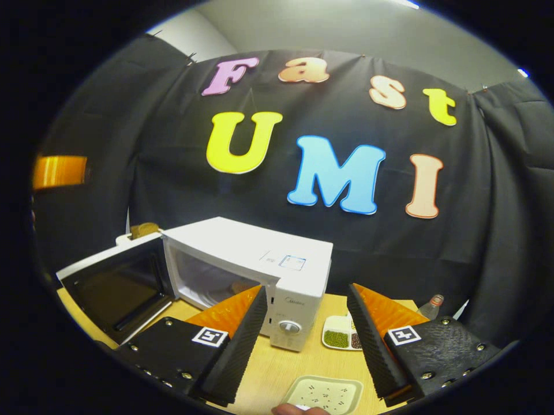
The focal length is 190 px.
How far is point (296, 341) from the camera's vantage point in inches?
11.08

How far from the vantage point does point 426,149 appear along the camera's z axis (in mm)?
519

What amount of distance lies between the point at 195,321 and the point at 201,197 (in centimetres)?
72.7

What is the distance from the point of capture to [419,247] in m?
0.54

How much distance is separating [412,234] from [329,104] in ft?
2.21

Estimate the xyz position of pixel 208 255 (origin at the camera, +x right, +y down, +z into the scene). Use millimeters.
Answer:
(-143, 108, 350)

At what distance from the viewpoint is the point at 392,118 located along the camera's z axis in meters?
0.55

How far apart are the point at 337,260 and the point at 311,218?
210 millimetres

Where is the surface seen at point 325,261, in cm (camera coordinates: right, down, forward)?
(10.4, 13.6, 37.6)

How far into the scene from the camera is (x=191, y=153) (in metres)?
0.73

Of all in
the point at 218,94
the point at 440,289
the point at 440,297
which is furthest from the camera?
the point at 218,94

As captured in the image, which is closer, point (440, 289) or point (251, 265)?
point (251, 265)

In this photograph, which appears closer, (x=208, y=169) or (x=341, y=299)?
(x=341, y=299)

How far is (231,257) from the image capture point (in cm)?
34.4

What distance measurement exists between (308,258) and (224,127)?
66.1 centimetres

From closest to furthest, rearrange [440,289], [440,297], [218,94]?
[440,297] < [440,289] < [218,94]

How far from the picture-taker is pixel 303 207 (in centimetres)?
65.4

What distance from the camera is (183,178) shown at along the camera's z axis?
752 mm

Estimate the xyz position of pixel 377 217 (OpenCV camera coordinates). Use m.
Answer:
(0.359, 0.038, 0.593)

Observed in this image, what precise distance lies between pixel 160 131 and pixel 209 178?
466 millimetres

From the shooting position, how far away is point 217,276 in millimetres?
539

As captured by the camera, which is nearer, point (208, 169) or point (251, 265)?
point (251, 265)

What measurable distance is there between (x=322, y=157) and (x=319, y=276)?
1.575 feet
